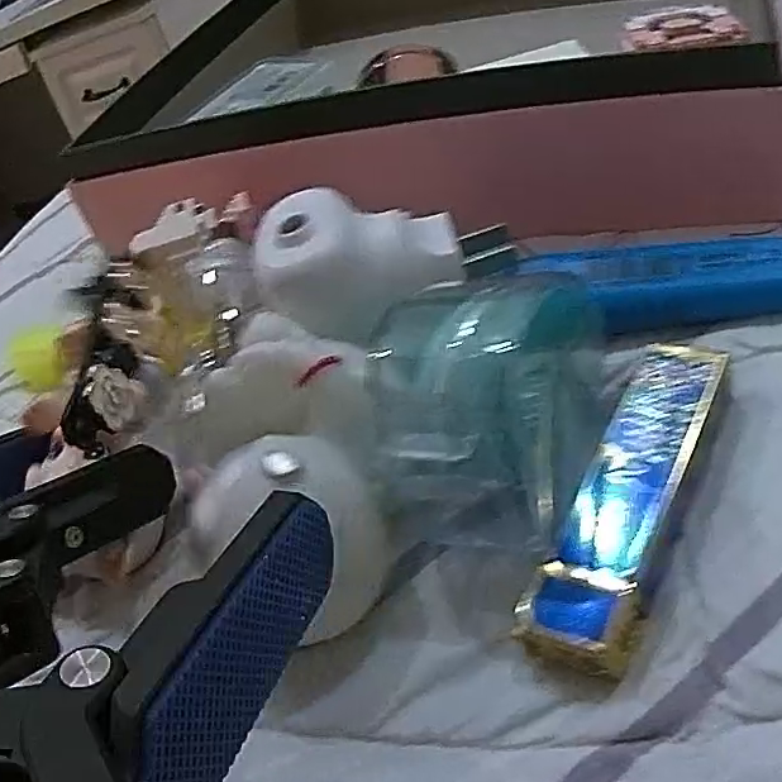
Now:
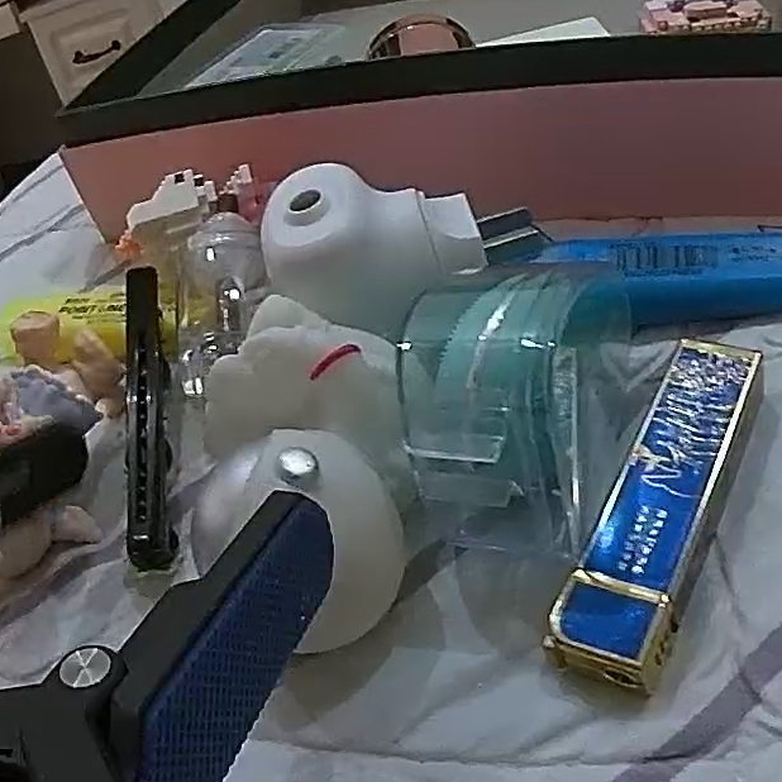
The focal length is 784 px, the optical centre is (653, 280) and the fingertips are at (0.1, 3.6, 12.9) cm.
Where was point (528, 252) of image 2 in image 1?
[506, 266]
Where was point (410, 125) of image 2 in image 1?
[397, 150]
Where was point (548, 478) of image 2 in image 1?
[514, 475]
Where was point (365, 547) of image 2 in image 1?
[352, 545]
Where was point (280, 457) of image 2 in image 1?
[263, 459]
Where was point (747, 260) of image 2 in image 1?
[716, 266]
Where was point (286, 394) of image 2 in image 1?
[273, 403]
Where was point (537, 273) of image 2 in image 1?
[509, 285]
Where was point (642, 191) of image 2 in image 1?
[619, 205]
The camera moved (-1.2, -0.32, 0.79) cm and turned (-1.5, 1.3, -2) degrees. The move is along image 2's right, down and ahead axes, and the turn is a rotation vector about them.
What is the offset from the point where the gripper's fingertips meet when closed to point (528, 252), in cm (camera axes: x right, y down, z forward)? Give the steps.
In image 1: (506, 266)
Lens distortion: small
With the camera's turn undone = (506, 266) rotated by (1.5, -1.3, 2) degrees = (488, 240)
Shift in x = 488 - 528 = -40 px
Pixels from centre = 488 - 653 = -165 px
Depth = (focal length × move right - pixels from centre × move ahead) / shift = (784 × (-1.2) - (-165) × 0.79) / (-40) = (-940.8 - (-130.35)) / (-40) = -810.45 / (-40) = 20.3 cm
Right of the camera = (x - centre x) × depth / focal length = (528 - 653) × 20.3 / 784 = -3.2 cm
Down from the camera = (y - centre y) × depth / focal length = (252 - 280) × 20.3 / 784 = -0.7 cm
Offset = (right, down, depth) - fingertips = (-3.2, -0.7, 20.3) - (0.1, 3.6, 12.9) = (-3.3, -4.3, 7.4) cm
Between the fingers? no
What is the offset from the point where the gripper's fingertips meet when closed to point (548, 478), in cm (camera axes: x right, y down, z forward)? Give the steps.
In image 1: (514, 475)
Lens distortion: small
With the camera's turn undone = (514, 475) rotated by (1.5, -1.3, 2) degrees = (490, 449)
Shift in x = 490 - 548 = -58 px
Pixels from centre = 490 - 653 = -163 px
Depth = (focal length × move right - pixels from centre × move ahead) / shift = (784 × (-1.2) - (-163) × 0.79) / (-58) = (-940.8 - (-128.77)) / (-58) = -812.03 / (-58) = 14.0 cm
Right of the camera ≈ -1.9 cm
Down from the camera ≈ 3.7 cm
Offset = (right, down, depth) - fingertips = (-1.9, 3.7, 14.0) - (0.1, 3.6, 12.9) = (-2.0, 0.1, 1.1) cm
Between the fingers? maybe
